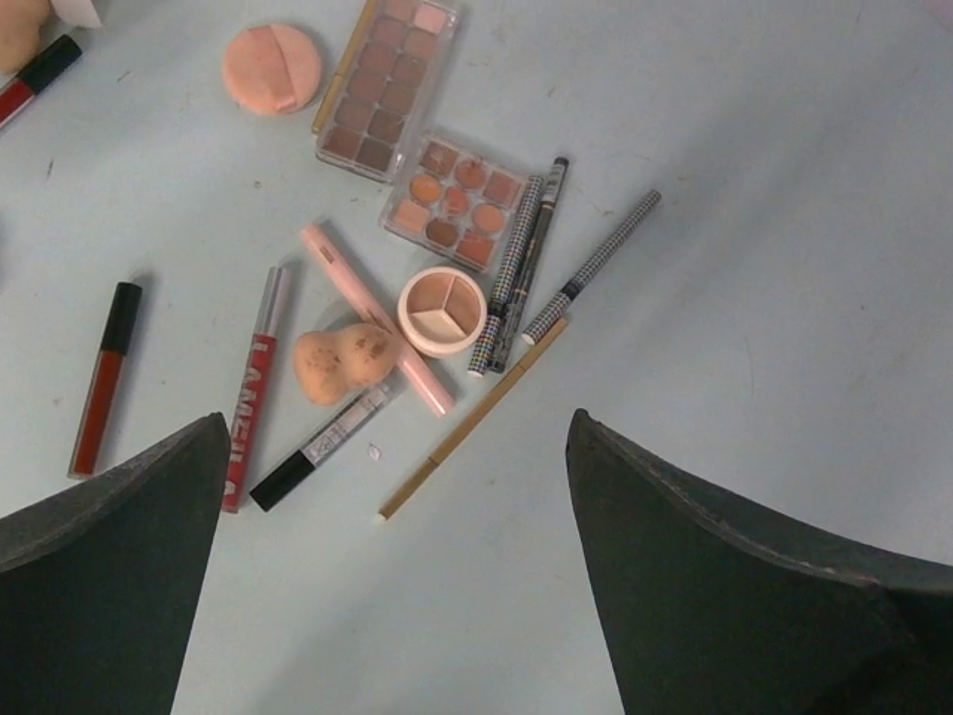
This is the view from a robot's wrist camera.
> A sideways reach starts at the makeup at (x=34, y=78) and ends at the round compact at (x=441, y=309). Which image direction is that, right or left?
right
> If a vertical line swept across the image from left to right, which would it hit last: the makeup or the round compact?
the round compact
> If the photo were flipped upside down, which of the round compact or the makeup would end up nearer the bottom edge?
the makeup
